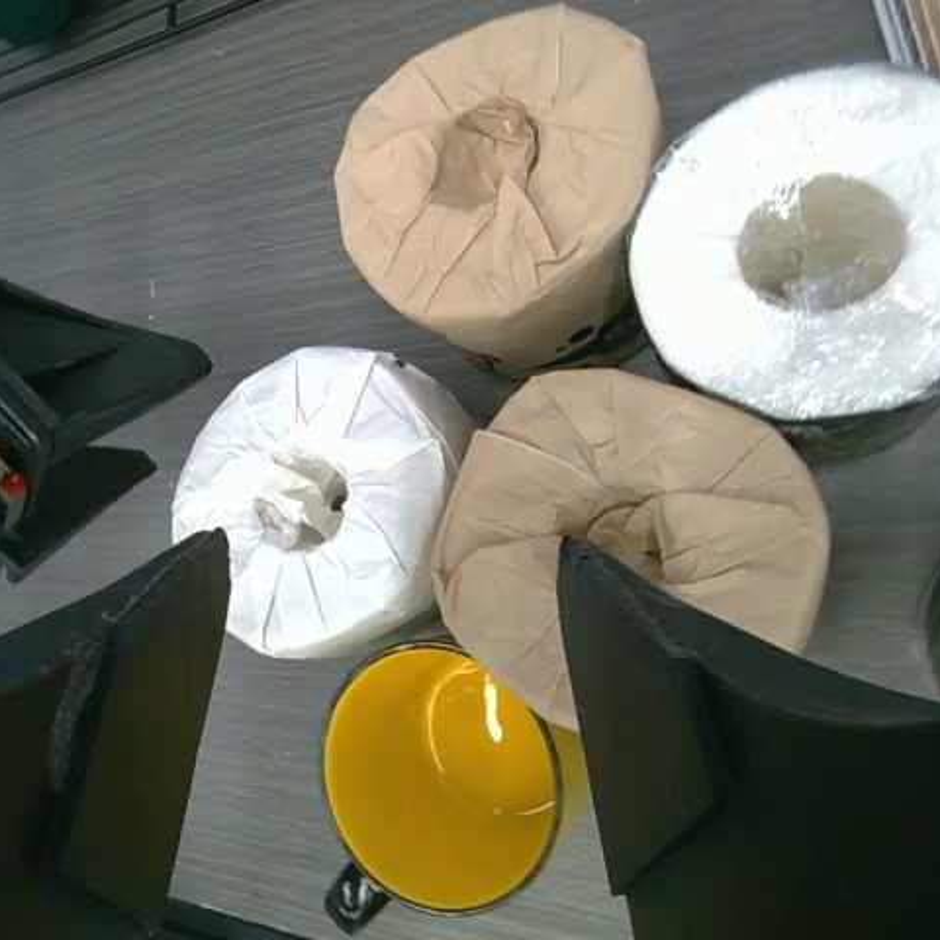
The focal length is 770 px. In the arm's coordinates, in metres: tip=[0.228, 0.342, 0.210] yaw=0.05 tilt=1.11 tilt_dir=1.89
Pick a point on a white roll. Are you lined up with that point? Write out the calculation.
White roll: at (827, 245)
Spot straight below the gripper: (520, 574)
Gap right in the image ≈ 0.083 m
Gap up in the image ≈ 0.087 m
Image right, in the arm's axes = (cos(yaw), sin(yaw)) = (cos(0.05), sin(0.05)) = (0.999, 0.050)
Image up, in the arm's axes = (-sin(yaw), cos(yaw)) = (-0.050, 0.999)
Move = gap right × image right + gap up × image up = 0.083 × (0.999, 0.050) + 0.087 × (-0.050, 0.999) = (0.079, 0.091) m
New position = tip + move = (0.228, 0.342) + (0.079, 0.091) = (0.307, 0.433) m
Length of the move = √(0.079² + 0.091²) = 0.121 m
Lined up (within 0.02 m)? 0.121 ≥ 0.02, so no
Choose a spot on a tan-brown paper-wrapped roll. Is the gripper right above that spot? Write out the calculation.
Tan-brown paper-wrapped roll: at (498, 161)
Spot straight below the gripper: (520, 574)
Gap right in the image ≈ -0.005 m
Gap up in the image ≈ 0.127 m
Image right, in the arm's axes = (cos(yaw), sin(yaw)) = (cos(0.05), sin(0.05)) = (0.999, 0.050)
Image up, in the arm's axes = (-sin(yaw), cos(yaw)) = (-0.050, 0.999)
Move = gap right × image right + gap up × image up = -0.005 × (0.999, 0.050) + 0.127 × (-0.050, 0.999) = (-0.011, 0.127) m
New position = tip + move = (0.228, 0.342) + (-0.011, 0.127) = (0.217, 0.469) m
Length of the move = √((-0.011)² + 0.127²) = 0.127 m
Lined up (within 0.02 m)? 0.127 ≥ 0.02, so no
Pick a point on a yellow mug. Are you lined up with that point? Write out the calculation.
Yellow mug: at (453, 788)
Spot straight below the gripper: (520, 574)
Gap right in the image ≈ -0.066 m
Gap up in the image ≈ -0.086 m
Image right, in the arm's axes = (cos(yaw), sin(yaw)) = (cos(0.05), sin(0.05)) = (0.999, 0.050)
Image up, in the arm's axes = (-sin(yaw), cos(yaw)) = (-0.050, 0.999)
Move = gap right × image right + gap up × image up = -0.066 × (0.999, 0.050) + (-0.086) × (-0.050, 0.999) = (-0.062, -0.089) m
New position = tip + move = (0.228, 0.342) + (-0.062, -0.089) = (0.166, 0.253) m
Length of the move = √((-0.062)² + (-0.089)²) = 0.108 m
Lined up (within 0.02 m)? 0.108 ≥ 0.02, so no
